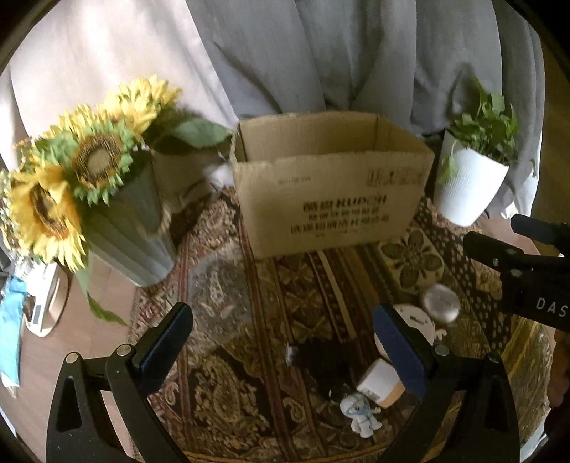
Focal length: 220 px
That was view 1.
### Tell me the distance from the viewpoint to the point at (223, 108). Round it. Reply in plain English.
The distance from the camera to the point at (223, 108) is 12 in.

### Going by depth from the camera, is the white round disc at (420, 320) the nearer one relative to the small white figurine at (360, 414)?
no

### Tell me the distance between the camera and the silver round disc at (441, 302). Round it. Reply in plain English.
Seen from the camera, the silver round disc at (441, 302) lies at a depth of 8 in.

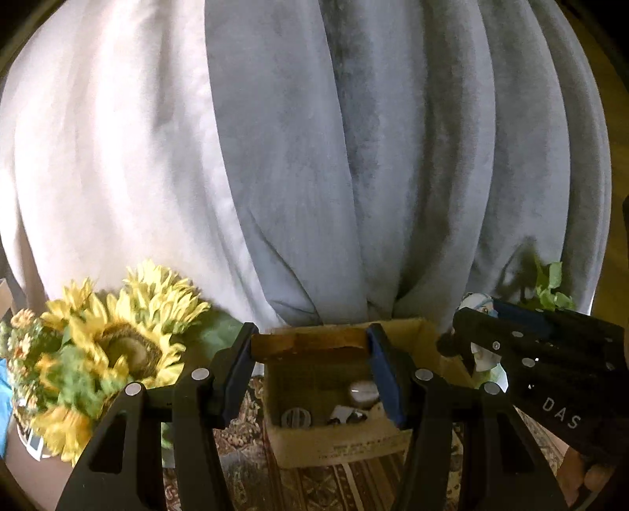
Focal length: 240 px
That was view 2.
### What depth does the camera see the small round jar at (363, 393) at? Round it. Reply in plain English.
Relative to the camera, the small round jar at (363, 393) sits at a depth of 13 in.

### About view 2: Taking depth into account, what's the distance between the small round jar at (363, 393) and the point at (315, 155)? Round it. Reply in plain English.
Going straight from the small round jar at (363, 393) to the point at (315, 155) covers 13 in.

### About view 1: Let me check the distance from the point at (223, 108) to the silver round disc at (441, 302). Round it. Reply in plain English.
Straight-line distance, the point at (223, 108) to the silver round disc at (441, 302): 17 in.

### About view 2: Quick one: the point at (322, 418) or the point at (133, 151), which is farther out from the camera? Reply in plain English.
Comparing the point at (133, 151) with the point at (322, 418), the object at greater depth is the point at (322, 418).

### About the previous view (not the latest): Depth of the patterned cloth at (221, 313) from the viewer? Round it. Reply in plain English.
Along the camera's viewing axis, the patterned cloth at (221, 313) is 10 in out.

